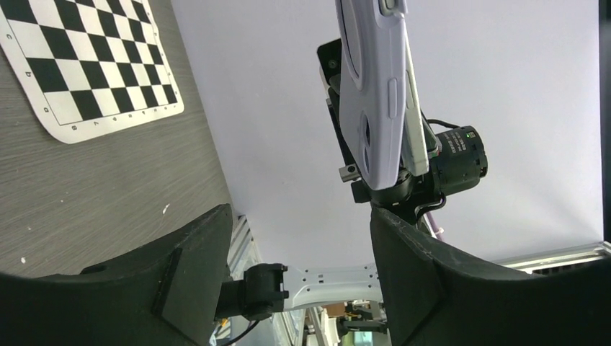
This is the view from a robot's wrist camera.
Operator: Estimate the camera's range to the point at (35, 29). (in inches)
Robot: Somewhere near 13.5 in.
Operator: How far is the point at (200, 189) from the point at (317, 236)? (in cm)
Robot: 35.9 cm or so.
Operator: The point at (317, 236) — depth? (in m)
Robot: I'd estimate 0.862 m.
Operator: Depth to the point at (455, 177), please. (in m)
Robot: Looks like 0.315 m.
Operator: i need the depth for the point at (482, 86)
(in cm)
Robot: I'd estimate 73.1 cm.
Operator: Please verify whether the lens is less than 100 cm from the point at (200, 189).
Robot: yes
